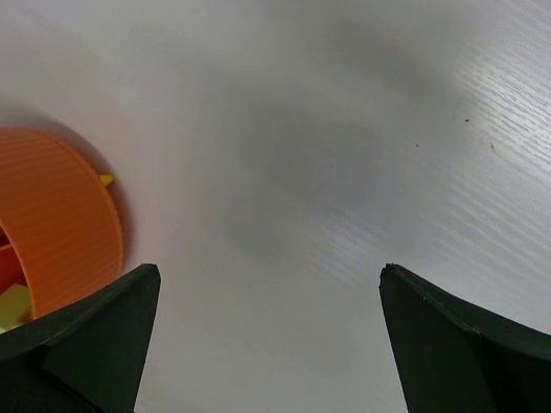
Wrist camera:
more distant: the spot at (331, 333) or the spot at (489, 7)	The spot at (331, 333)
deeper of the spot at (210, 260) and the spot at (56, 386)	The spot at (210, 260)
Euclidean the spot at (62, 168)–the spot at (489, 7)	248 mm
direct distance the spot at (56, 386)–the spot at (331, 333)	209 mm
point-to-point distance the spot at (79, 24)–the spot at (210, 260)	174 mm
depth order the spot at (33, 338) vs the spot at (79, 24) - farther	The spot at (79, 24)
the spot at (62, 168) z distance from camera	252 mm
